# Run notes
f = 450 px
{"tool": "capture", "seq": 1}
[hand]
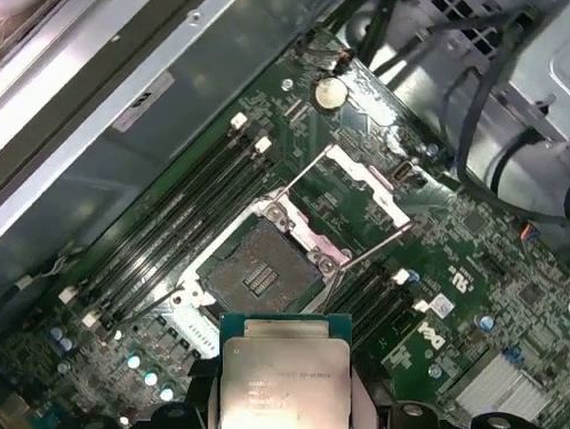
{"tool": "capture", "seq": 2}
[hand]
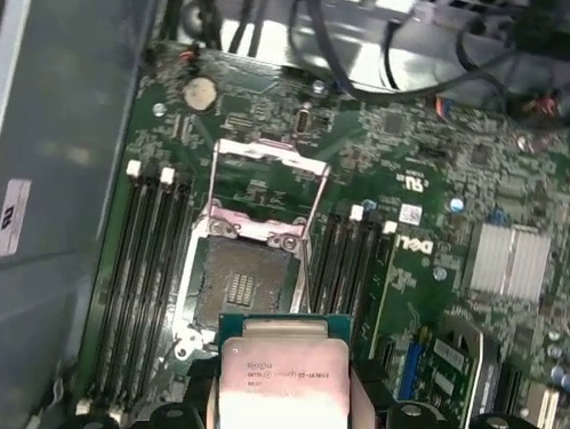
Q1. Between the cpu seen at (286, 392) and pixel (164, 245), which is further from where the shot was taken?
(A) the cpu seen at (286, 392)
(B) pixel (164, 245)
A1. B

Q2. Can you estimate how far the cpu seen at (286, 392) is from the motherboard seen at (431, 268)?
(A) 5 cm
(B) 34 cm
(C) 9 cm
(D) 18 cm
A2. D

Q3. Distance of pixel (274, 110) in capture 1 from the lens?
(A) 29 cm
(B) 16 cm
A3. A

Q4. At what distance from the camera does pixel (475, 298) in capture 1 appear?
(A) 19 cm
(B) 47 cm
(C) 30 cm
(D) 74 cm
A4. C

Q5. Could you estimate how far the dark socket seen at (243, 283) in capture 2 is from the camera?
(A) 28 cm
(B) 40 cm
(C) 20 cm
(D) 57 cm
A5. A

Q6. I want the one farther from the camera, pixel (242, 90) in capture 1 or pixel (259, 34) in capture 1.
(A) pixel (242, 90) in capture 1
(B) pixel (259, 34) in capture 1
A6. A

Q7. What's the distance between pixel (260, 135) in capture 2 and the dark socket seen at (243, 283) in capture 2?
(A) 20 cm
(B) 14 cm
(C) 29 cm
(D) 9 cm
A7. D

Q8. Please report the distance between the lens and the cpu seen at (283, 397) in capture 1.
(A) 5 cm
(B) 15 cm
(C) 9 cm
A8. B

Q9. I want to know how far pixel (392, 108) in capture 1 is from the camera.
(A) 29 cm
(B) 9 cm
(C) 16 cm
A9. A

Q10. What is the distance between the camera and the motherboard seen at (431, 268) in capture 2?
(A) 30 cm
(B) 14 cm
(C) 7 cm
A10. A

